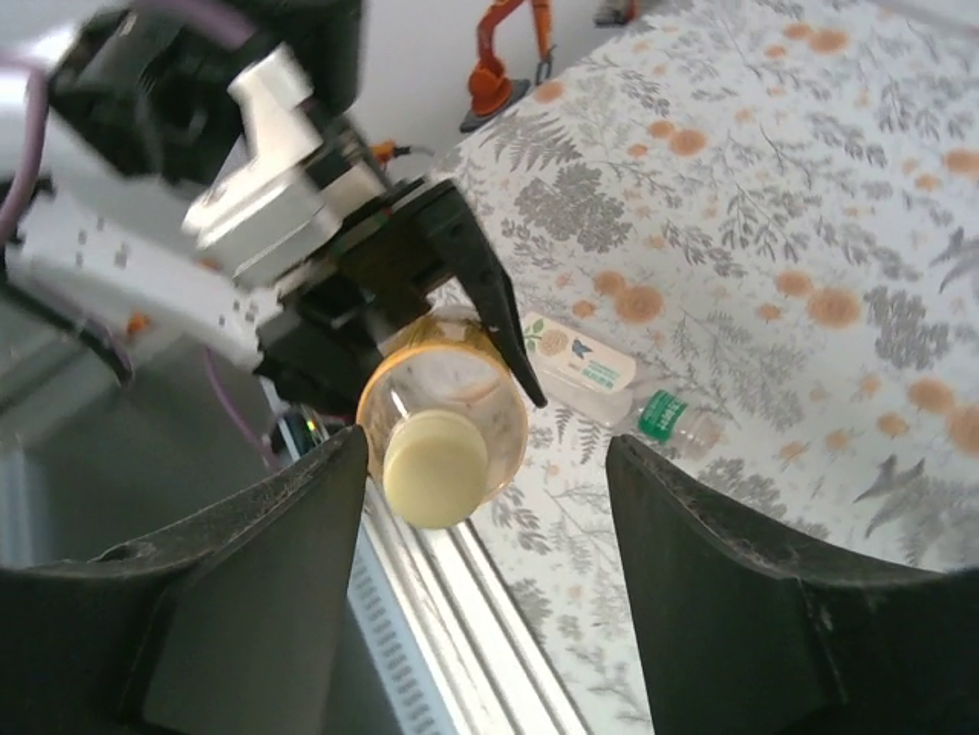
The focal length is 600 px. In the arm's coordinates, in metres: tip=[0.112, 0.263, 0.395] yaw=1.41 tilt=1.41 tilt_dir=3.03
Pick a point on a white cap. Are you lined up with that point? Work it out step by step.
White cap: pixel (439, 467)
Going straight down, the gripper lands at: (649, 628)
Error right in the image ~ -0.020 m
Error up in the image ~ 0.002 m
Image right, in the arm's axes = (cos(yaw), sin(yaw)) = (cos(1.41), sin(1.41)) = (0.160, 0.987)
Image up, in the arm's axes = (-sin(yaw), cos(yaw)) = (-0.987, 0.160)
Move = error right * image right + error up * image up = -0.020 * (0.160, 0.987) + 0.002 * (-0.987, 0.160) = (-0.005, -0.019) m
New position = tip + move = (0.112, 0.263) + (-0.005, -0.019) = (0.107, 0.244) m
Length of the move = sqrt((-0.005)**2 + (-0.019)**2) = 0.01965 m
Lined up (within 0.02 m)? 0.01965 < 0.02, so yes
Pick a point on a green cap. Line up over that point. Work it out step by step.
Green cap: pixel (661, 411)
Going straight down, the gripper lands at: (649, 628)
Error right in the image ~ 0.035 m
Error up in the image ~ 0.161 m
Image right, in the arm's axes = (cos(yaw), sin(yaw)) = (cos(1.41), sin(1.41)) = (0.160, 0.987)
Image up, in the arm's axes = (-sin(yaw), cos(yaw)) = (-0.987, 0.160)
Move = error right * image right + error up * image up = 0.035 * (0.160, 0.987) + 0.161 * (-0.987, 0.160) = (-0.153, 0.060) m
New position = tip + move = (0.112, 0.263) + (-0.153, 0.060) = (-0.041, 0.323) m
Length of the move = sqrt((-0.153)**2 + 0.060**2) = 0.164 m
Lined up before moving (within 0.02 m)? 0.164 >= 0.02, so no
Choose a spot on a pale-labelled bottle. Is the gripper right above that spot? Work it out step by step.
Pale-labelled bottle: pixel (589, 365)
Going straight down, the gripper lands at: (649, 628)
Error right in the image ~ -0.019 m
Error up in the image ~ 0.204 m
Image right, in the arm's axes = (cos(yaw), sin(yaw)) = (cos(1.41), sin(1.41)) = (0.160, 0.987)
Image up, in the arm's axes = (-sin(yaw), cos(yaw)) = (-0.987, 0.160)
Move = error right * image right + error up * image up = -0.019 * (0.160, 0.987) + 0.204 * (-0.987, 0.160) = (-0.204, 0.014) m
New position = tip + move = (0.112, 0.263) + (-0.204, 0.014) = (-0.092, 0.277) m
Length of the move = sqrt((-0.204)**2 + 0.014**2) = 0.204 m
Lined up (within 0.02 m)? 0.204 >= 0.02, so no
